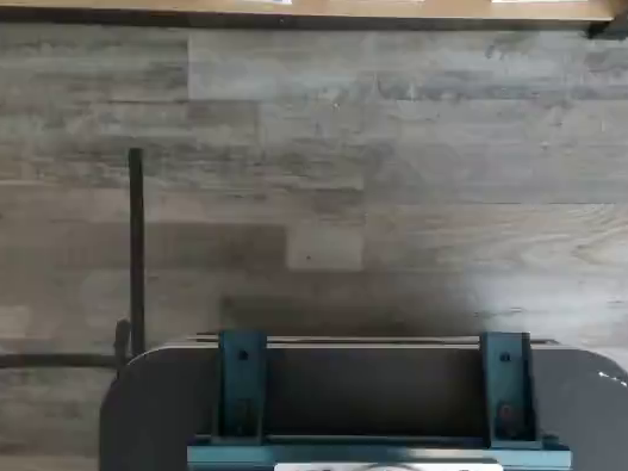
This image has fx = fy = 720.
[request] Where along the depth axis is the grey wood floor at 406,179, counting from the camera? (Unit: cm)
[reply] 98.5 centimetres
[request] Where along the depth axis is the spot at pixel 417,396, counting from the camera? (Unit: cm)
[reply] 66.1 centimetres
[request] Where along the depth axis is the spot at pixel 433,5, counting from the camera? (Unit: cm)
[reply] 91.9 centimetres
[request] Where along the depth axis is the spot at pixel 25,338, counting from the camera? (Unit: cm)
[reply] 100.2 centimetres
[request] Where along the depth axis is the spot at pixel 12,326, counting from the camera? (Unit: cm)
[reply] 100.3 centimetres
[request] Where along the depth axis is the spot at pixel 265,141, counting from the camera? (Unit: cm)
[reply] 99.4 centimetres
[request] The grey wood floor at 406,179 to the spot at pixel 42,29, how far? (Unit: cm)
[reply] 54.6 centimetres
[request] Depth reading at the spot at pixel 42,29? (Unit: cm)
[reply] 100.9 centimetres
